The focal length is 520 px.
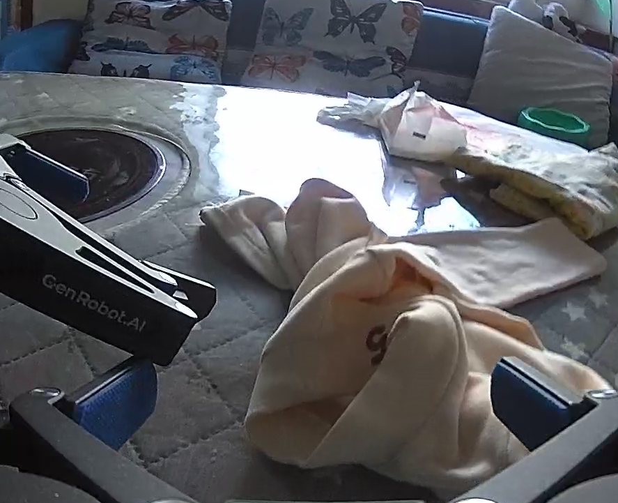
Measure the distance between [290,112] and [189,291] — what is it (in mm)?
507

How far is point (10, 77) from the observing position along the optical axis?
73.5 cm

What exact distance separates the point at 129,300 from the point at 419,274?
18.0 cm

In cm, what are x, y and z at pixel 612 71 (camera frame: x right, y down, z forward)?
(129.2, -76.1, 184.3)

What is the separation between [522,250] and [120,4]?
196.3cm

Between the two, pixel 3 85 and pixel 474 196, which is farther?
pixel 3 85

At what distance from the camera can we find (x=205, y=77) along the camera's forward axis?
1.791 meters

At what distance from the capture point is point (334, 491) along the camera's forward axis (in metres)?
0.223

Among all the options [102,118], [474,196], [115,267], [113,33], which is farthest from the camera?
[113,33]

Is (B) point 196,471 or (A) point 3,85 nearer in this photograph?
(B) point 196,471

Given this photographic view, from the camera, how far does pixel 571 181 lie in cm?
49.7

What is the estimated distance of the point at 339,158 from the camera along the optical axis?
1.821ft

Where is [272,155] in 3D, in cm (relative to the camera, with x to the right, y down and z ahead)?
(-3.8, -10.0, 54.0)

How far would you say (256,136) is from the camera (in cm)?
58.2

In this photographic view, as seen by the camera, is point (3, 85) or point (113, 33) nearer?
point (3, 85)

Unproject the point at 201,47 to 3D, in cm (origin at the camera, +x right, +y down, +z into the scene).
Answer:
(-41.9, -78.6, 186.8)

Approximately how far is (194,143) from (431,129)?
0.862 feet

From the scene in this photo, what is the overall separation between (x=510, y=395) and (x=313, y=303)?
0.483 ft

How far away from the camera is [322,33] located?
184.2 centimetres

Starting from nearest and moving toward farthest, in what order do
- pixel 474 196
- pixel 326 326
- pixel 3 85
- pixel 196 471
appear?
1. pixel 196 471
2. pixel 326 326
3. pixel 474 196
4. pixel 3 85

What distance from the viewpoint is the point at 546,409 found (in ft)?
0.329

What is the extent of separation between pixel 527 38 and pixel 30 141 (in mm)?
1907

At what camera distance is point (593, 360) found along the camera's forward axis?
0.315 meters
